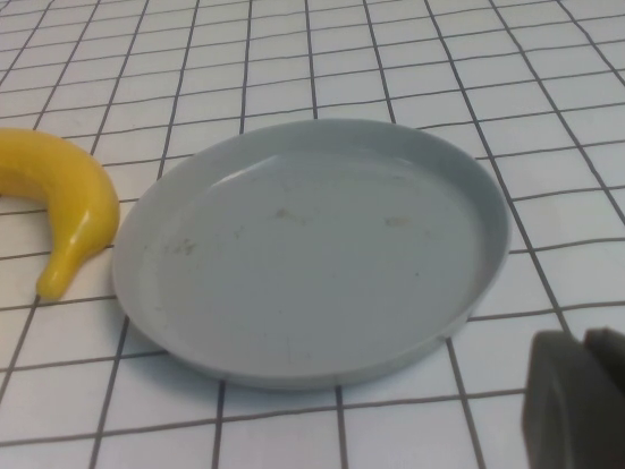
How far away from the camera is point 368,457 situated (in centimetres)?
25.4

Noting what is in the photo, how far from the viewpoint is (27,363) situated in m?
0.31

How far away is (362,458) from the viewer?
25.4 centimetres

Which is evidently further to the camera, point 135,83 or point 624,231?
point 135,83

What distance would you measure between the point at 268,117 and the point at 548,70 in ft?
0.60

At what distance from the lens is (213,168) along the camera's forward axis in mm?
390

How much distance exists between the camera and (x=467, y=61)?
1.559ft

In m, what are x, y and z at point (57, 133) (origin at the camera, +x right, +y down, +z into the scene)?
(-0.170, -0.067, 0.466)

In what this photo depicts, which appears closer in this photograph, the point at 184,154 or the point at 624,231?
the point at 624,231

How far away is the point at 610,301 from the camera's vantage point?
11.68 inches

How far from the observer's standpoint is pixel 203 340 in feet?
1.00

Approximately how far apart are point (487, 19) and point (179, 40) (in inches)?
9.39

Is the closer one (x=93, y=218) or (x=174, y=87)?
(x=93, y=218)

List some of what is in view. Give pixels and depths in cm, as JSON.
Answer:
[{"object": "bare grey plate", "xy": [312, 255], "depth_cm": 33.9}]

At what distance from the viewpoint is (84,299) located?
1.111ft

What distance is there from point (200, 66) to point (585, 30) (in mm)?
277

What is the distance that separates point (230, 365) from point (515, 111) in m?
0.24

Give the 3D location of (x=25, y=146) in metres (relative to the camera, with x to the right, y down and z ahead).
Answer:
(-0.160, -0.049, 0.390)
